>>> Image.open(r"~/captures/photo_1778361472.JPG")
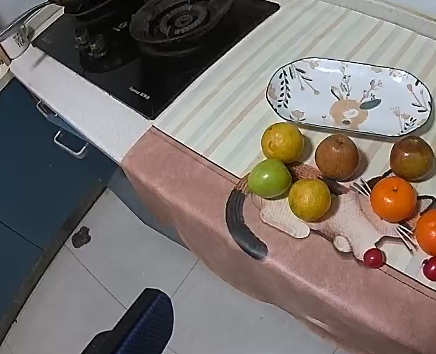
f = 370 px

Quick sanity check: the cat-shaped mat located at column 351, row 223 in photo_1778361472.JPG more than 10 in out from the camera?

yes

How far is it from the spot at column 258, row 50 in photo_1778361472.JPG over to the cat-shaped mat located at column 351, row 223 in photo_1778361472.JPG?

16.2 in

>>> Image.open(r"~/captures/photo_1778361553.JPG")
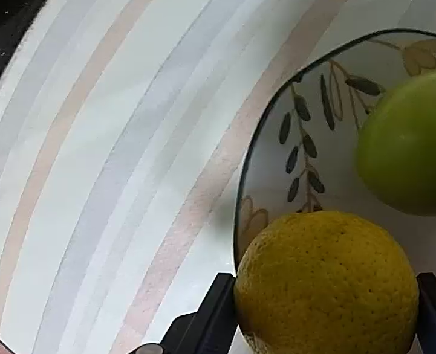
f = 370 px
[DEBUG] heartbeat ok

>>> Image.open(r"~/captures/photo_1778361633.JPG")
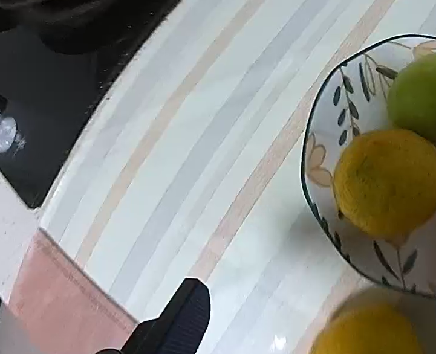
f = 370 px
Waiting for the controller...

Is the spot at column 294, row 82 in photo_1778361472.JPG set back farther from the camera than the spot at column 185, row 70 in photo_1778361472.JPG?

no

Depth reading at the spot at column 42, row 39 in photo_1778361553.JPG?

7.3 in

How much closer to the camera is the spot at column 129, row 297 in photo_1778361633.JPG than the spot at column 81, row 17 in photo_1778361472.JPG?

28.6 in

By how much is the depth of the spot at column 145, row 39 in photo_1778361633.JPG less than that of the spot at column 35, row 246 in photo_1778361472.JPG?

45.3 in

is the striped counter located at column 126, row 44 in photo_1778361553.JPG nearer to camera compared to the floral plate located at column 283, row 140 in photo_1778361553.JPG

no

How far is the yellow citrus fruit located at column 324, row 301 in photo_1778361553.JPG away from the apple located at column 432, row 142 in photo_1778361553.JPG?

2.4 in

